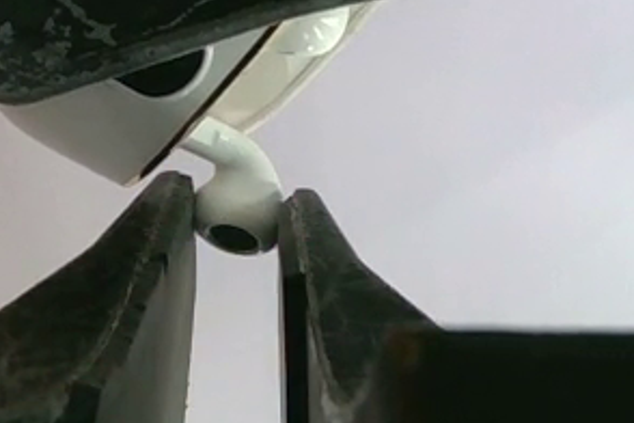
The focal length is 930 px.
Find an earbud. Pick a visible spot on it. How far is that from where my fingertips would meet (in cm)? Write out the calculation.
Where the fingertips would meet: pixel (233, 193), depth: about 14.9 cm
Earbud: pixel (238, 199), depth: about 13.9 cm
Forward = object depth - fingertip depth = 13.9 - 14.9 = -1.0 cm
Right of the fingertips: about 0.1 cm
Down from the fingertips: about 0.0 cm
Straight-line distance = sqrt(forward^2 + right^2 + down^2) = sqrt((-1.0)^2 + 0.1^2 + 0.0^2) = 1.0 cm
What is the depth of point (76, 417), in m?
0.066
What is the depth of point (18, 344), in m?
0.081
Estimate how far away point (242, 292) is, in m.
0.726
